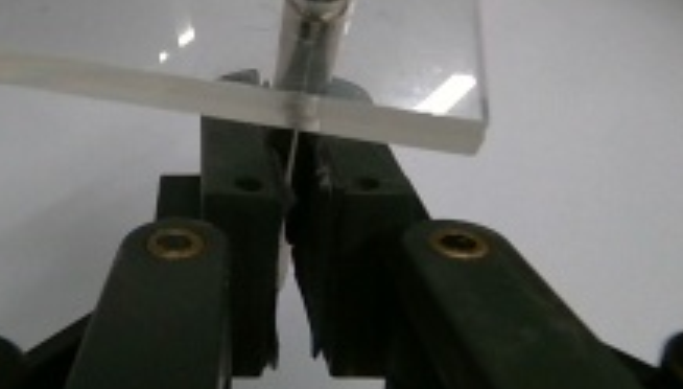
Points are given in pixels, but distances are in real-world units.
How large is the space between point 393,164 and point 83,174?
7.1 centimetres

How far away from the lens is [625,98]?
0.213m

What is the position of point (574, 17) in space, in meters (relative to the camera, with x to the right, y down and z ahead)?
(0.072, -0.056, 0.225)

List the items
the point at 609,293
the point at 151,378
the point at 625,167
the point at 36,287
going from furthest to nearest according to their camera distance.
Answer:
1. the point at 625,167
2. the point at 609,293
3. the point at 36,287
4. the point at 151,378

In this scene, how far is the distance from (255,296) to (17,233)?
0.209 feet

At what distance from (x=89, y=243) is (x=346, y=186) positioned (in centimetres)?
6.5

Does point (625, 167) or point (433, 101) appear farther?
point (625, 167)

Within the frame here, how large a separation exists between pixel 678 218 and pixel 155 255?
0.165 m

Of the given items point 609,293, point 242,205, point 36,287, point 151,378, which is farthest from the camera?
point 609,293

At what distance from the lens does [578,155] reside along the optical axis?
192 mm

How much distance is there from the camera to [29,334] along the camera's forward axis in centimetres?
11.3

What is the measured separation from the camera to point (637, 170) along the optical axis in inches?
7.81

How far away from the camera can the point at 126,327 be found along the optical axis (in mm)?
59

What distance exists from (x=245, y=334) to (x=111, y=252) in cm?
5.6

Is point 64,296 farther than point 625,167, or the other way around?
point 625,167

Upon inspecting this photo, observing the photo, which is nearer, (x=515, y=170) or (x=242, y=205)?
(x=242, y=205)

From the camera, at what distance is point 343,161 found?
0.089 meters

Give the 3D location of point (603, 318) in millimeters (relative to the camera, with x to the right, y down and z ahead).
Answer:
(58, 28, 168)

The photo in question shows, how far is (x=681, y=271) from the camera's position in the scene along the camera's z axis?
18.6 centimetres

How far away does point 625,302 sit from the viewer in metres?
0.173

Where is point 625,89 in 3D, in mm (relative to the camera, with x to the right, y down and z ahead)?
(83, -32, 216)

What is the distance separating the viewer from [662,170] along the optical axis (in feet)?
0.665

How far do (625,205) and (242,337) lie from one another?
0.139m
